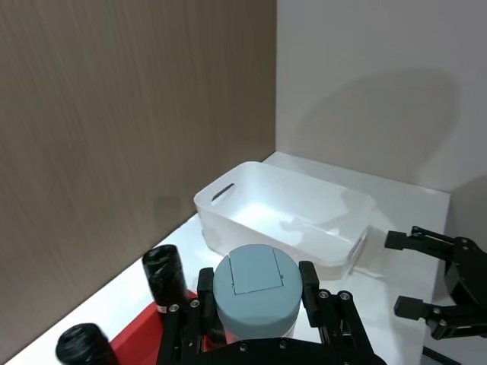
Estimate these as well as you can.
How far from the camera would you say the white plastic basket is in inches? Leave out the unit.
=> 25.3
